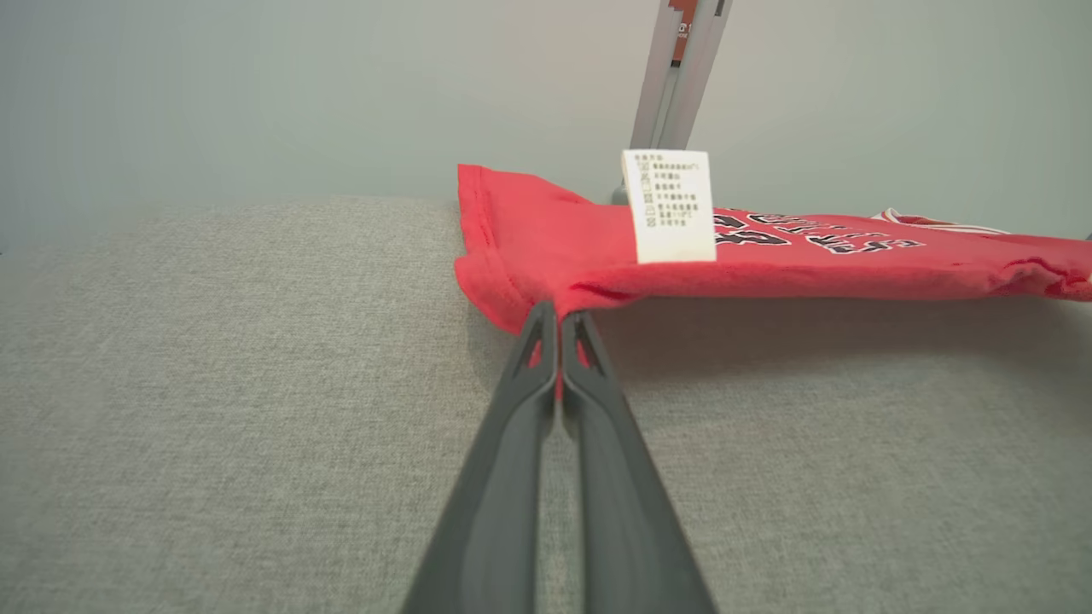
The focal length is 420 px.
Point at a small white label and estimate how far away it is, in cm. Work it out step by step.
Pixel: (665, 173)
Opposite edges: (664, 150), (673, 261)
Size in the image = sqrt((673 - 664)**2 + (261 - 150)**2) = 111 px
Actual size ~ 2.8 cm
Depth = focal length * actual size / size in the image = 420 * 2.8 / 111 = 10.6 cm
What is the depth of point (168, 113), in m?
0.506
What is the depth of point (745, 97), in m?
0.534
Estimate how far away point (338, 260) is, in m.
0.227
